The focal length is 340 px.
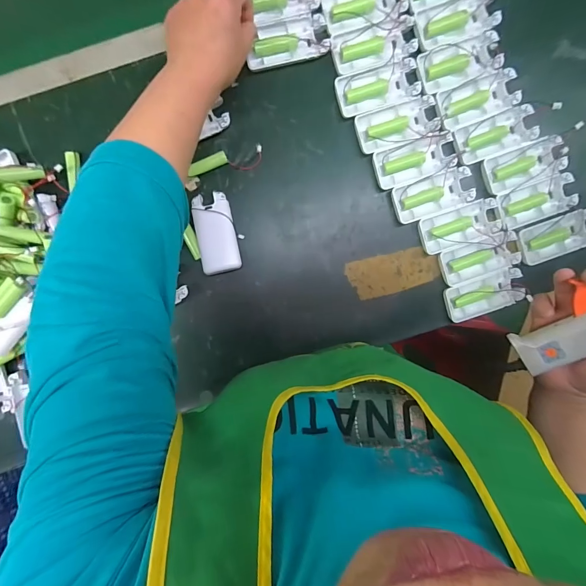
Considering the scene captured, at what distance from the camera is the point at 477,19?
40.4 cm

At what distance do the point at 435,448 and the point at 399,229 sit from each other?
0.261 metres

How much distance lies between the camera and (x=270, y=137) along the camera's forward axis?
0.405 meters

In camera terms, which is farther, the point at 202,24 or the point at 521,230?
the point at 521,230

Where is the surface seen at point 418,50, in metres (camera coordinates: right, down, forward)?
(0.146, -0.283, 0.398)

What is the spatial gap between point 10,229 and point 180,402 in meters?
0.273

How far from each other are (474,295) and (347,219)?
18.3 centimetres

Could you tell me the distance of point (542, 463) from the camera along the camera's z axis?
0.251 meters

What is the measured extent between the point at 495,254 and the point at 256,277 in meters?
0.300

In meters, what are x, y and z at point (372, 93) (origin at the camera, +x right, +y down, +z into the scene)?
(0.093, -0.234, 0.400)

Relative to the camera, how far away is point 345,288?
1.414 feet

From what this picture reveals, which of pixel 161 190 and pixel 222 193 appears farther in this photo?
pixel 222 193

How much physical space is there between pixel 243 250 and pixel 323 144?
0.526 ft

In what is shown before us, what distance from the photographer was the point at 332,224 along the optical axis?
16.48 inches

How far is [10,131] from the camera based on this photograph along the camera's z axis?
1.295ft

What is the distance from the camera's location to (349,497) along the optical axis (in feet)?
0.717

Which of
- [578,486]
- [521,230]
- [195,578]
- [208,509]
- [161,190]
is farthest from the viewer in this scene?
[521,230]

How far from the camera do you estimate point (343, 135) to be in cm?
41.0

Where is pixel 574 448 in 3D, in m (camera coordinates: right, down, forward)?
(0.293, 0.161, 0.355)

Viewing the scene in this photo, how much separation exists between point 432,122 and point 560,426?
1.198 feet

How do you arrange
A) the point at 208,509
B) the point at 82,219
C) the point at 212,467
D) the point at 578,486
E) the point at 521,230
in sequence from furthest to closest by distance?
the point at 521,230, the point at 578,486, the point at 82,219, the point at 212,467, the point at 208,509

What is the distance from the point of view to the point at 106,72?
1.292ft

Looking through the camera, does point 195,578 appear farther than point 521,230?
No
